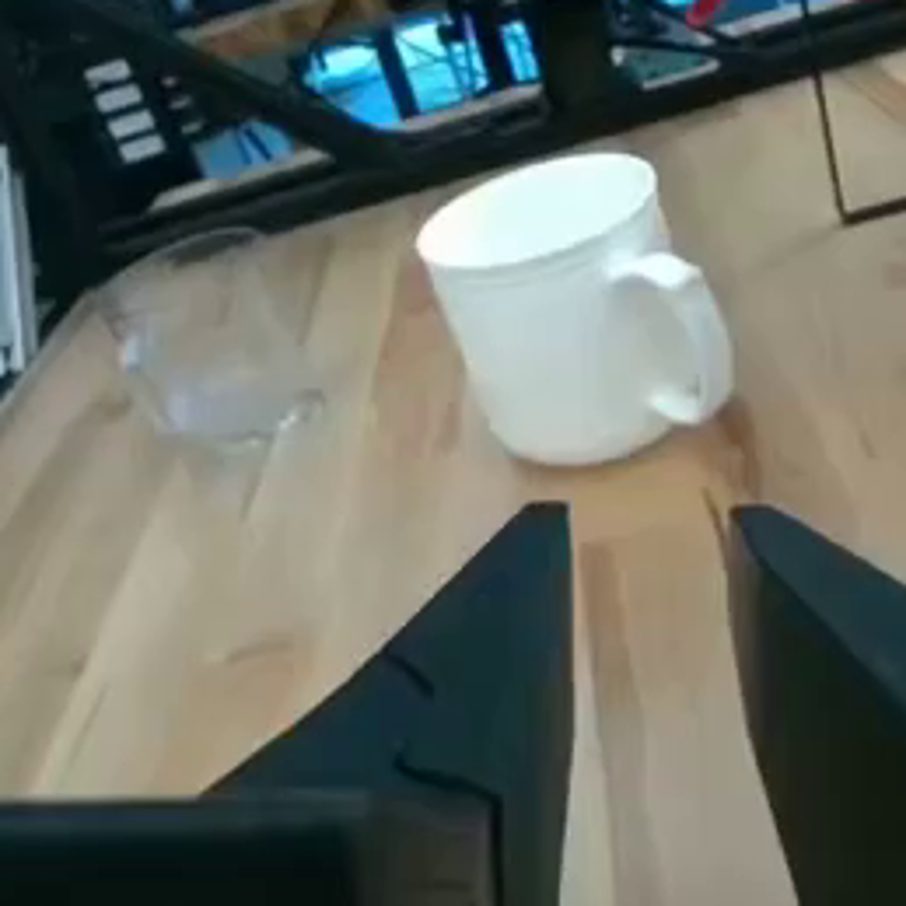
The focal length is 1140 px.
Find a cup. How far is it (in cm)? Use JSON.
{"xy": [218, 376], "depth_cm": 57.9}
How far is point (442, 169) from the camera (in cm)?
75.1
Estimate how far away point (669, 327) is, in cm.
36.6
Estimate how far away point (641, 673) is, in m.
0.32
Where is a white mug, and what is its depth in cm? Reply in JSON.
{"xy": [578, 306], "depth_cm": 36.9}
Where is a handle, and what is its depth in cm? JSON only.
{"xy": [687, 400], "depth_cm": 38.2}
